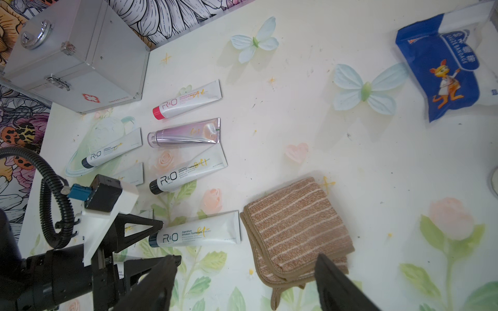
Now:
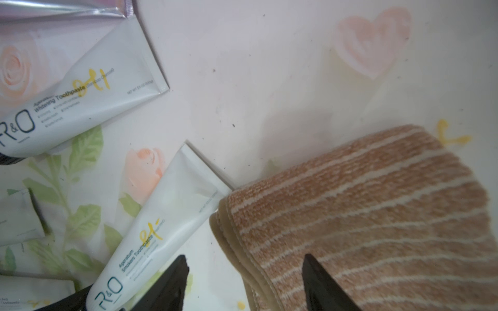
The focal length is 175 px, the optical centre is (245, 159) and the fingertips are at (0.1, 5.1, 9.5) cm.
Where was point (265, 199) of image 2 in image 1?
[261, 202]
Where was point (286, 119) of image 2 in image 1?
[271, 176]
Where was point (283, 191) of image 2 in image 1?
[267, 199]
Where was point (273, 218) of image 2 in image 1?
[264, 210]
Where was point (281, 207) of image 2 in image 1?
[267, 205]
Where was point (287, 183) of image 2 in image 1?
[269, 196]
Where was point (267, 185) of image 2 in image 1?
[262, 198]
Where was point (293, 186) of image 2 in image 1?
[271, 197]
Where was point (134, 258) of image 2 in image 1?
[189, 234]
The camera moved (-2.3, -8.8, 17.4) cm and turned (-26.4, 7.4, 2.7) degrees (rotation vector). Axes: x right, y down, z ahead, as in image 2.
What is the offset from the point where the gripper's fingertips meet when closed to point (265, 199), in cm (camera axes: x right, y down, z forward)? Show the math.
Same point in image 1: (261, 202)
Lens distortion: small
With the camera's turn undone = (261, 202) rotated by (26.4, -7.4, -2.7) degrees = (238, 120)
Shift in y = 120 - 199 = -79 px
Pixels from centre = 120 - 159 = -39 px
Depth = (focal length * move down - pixels from centre * move ahead) / shift = (175 * (-8.8) - (-39) * 17.4) / (-79) = (-1540 - (-678.6)) / (-79) = -861.4 / (-79) = 10.9 cm
Right of the camera ~ 1.3 cm
Down from the camera ~ 2.3 cm
From the fingertips = (right, down, depth) - fingertips = (1.3, 2.3, 10.9) - (0.1, 5.1, 9.5) = (1.2, -2.8, 1.4) cm
Is that point where the fingertips would close? no
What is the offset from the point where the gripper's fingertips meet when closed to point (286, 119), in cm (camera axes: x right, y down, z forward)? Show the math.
Same point in image 1: (271, 176)
Lens distortion: small
With the camera's turn undone = (271, 176) rotated by (26.4, -7.4, -2.7) degrees = (248, 92)
Shift in x = 248 - 286 = -38 px
Pixels from centre = 248 - 245 = 3 px
Depth = (focal length * move right - pixels from centre * move ahead) / shift = (175 * (-2.3) - 3 * 17.4) / (-38) = (-402.5 - 52.2) / (-38) = -454.7 / (-38) = 12.0 cm
Right of the camera ~ 2.8 cm
Down from the camera ~ -2.5 cm
From the fingertips = (right, down, depth) - fingertips = (2.8, -2.5, 12.0) - (0.1, 5.1, 9.5) = (2.7, -7.6, 2.5) cm
Is that point where the fingertips would close? no
